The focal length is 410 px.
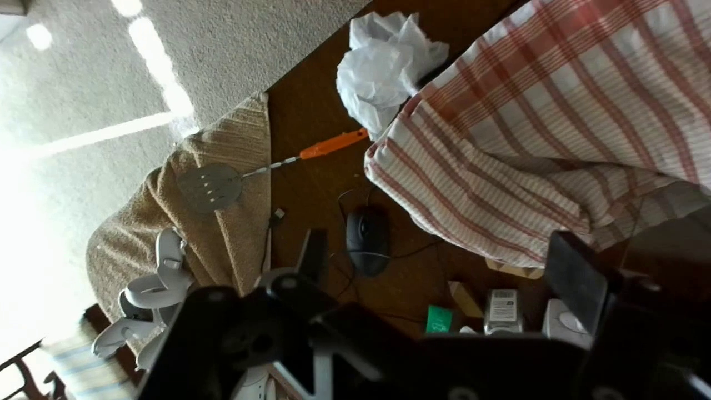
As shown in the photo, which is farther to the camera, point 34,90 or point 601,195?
point 34,90

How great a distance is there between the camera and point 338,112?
0.542 meters

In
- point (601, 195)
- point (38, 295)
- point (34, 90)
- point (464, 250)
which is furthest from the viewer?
point (38, 295)

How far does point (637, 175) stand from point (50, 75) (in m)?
2.175

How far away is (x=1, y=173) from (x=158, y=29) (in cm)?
135.5

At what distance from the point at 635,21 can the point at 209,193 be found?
1.876 ft

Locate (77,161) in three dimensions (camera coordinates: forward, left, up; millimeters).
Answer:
(1891, 1301, 186)

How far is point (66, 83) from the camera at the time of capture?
1.755 metres

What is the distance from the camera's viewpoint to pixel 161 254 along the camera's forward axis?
27.43 inches

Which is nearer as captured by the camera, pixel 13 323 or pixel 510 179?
pixel 510 179

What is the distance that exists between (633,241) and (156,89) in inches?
65.01

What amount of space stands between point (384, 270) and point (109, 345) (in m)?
0.499

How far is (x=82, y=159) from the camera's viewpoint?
1.880 m

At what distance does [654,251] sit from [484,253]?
192mm

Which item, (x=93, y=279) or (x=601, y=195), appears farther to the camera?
(x=93, y=279)

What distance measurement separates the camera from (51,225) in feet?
6.952

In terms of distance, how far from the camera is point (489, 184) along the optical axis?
46.3 centimetres

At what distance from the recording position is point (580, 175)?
0.451 m

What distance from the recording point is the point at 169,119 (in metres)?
1.627

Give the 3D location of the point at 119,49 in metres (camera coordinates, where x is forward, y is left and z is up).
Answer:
(1.594, 0.932, 0.596)

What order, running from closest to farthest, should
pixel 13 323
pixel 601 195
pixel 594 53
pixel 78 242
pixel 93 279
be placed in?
1. pixel 594 53
2. pixel 601 195
3. pixel 93 279
4. pixel 78 242
5. pixel 13 323

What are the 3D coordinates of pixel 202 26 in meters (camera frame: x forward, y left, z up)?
(1.435, 0.548, 0.617)

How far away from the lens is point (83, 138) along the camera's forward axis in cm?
183.0
